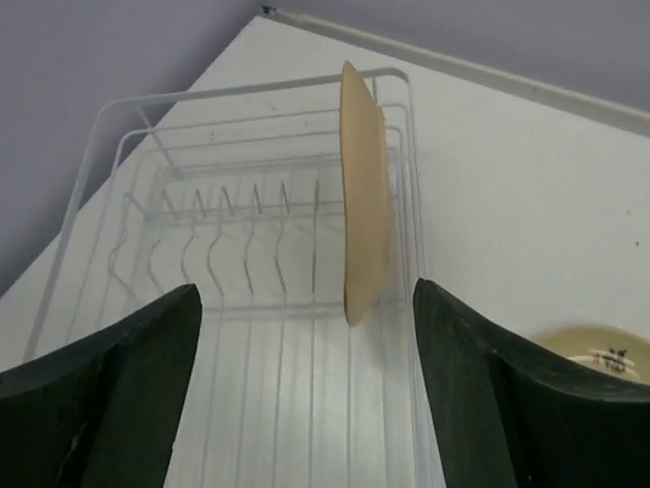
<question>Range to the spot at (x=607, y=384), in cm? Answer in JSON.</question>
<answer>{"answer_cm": 7.2}</answer>
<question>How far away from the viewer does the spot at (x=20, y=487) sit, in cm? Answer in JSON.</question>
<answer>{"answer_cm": 6.5}</answer>
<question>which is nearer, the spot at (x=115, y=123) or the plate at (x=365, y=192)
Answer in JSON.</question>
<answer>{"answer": "plate at (x=365, y=192)"}</answer>
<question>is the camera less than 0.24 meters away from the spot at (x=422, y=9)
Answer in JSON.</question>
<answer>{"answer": false}</answer>
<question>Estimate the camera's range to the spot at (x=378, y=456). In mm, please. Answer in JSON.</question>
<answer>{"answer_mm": 389}</answer>
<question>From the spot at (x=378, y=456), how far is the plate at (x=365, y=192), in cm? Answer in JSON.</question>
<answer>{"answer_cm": 21.6}</answer>
